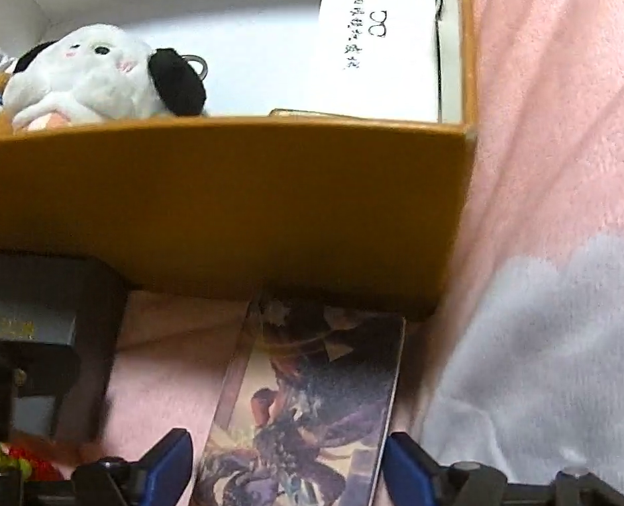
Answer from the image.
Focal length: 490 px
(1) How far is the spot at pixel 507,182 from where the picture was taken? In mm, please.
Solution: roughly 144 millimetres
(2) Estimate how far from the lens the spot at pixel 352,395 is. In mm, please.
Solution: roughly 149 millimetres
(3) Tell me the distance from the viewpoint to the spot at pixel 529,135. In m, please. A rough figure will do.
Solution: roughly 0.14 metres
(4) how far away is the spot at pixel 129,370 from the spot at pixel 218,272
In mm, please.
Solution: roughly 60 millimetres
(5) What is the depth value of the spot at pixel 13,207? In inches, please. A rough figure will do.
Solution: roughly 6 inches
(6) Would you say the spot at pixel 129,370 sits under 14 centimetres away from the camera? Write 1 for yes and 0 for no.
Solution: 0
